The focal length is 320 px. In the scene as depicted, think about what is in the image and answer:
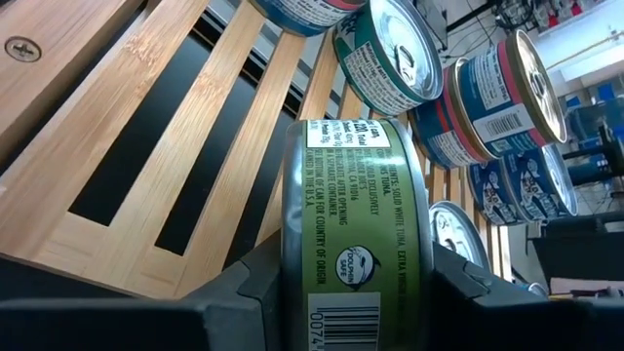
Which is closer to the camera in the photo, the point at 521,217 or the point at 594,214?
the point at 521,217

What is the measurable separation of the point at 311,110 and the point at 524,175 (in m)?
0.205

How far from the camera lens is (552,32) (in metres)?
4.737

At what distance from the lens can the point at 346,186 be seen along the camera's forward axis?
7.8cm

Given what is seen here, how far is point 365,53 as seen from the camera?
0.630 ft

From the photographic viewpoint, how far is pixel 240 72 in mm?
164

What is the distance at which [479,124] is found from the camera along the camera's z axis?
0.219 m

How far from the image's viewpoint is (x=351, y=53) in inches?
7.76

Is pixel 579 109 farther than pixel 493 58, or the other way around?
pixel 579 109

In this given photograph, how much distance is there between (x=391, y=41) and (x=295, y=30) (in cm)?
6.5

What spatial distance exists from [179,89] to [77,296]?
0.284 feet

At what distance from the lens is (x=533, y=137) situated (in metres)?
0.209

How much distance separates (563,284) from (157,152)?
3.983 meters

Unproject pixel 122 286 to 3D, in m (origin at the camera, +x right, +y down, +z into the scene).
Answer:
(-0.059, 0.033, 0.097)

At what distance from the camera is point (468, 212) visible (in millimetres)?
283

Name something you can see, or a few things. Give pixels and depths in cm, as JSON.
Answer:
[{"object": "green-labelled can", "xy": [356, 234], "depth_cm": 7.2}, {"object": "label wall", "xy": [352, 195], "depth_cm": 7.7}]

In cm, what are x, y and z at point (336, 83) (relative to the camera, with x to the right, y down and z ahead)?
(1.4, -6.0, 19.9)

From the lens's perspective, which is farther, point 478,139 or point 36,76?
point 478,139
